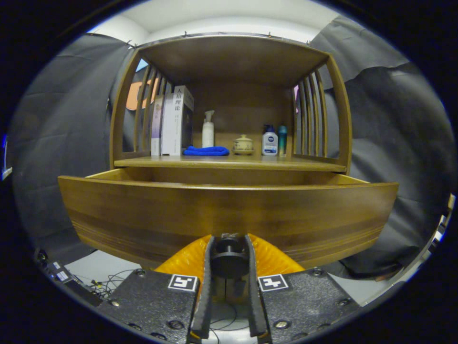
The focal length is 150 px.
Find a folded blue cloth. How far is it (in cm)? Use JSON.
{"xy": [206, 151], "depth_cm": 47.6}
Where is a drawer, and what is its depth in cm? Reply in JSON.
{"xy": [228, 215], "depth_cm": 13.6}
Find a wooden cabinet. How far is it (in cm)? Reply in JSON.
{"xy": [228, 119], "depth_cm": 59.8}
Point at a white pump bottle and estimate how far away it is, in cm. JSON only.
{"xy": [208, 129], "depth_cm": 55.8}
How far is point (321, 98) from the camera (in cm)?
33.9
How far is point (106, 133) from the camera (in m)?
0.759
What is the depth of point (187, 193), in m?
0.132
